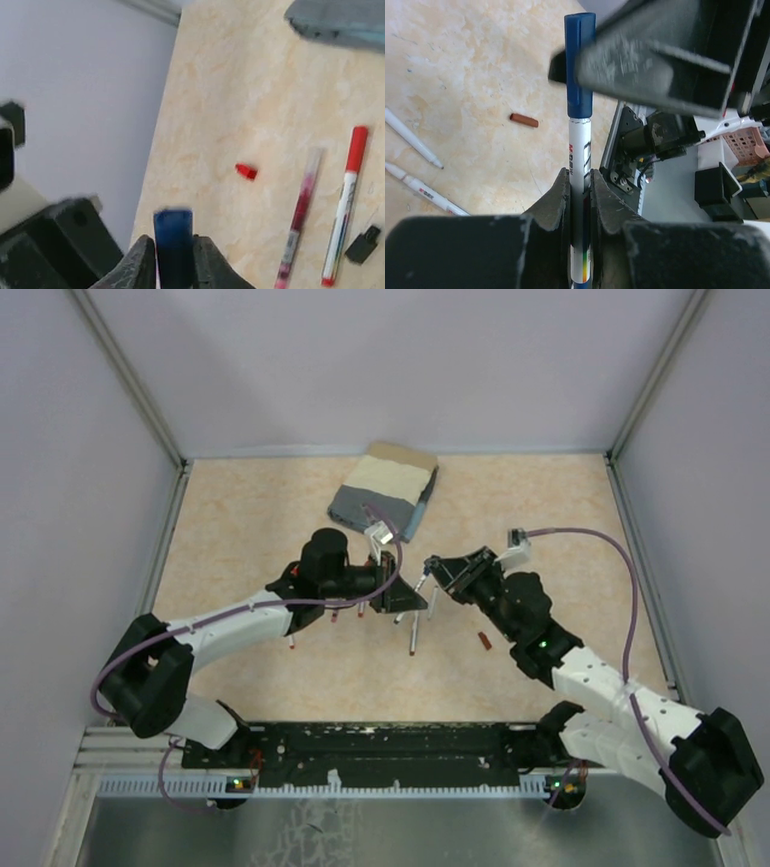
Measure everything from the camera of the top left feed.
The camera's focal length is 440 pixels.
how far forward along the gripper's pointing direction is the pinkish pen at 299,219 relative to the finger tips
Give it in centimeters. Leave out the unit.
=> 16.5
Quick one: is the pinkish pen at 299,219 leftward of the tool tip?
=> no
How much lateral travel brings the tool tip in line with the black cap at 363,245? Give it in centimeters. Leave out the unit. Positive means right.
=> +14.2
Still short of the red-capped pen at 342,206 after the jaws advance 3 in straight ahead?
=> yes
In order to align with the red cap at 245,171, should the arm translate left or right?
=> right
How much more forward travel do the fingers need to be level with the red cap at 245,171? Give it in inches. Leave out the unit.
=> 10.2
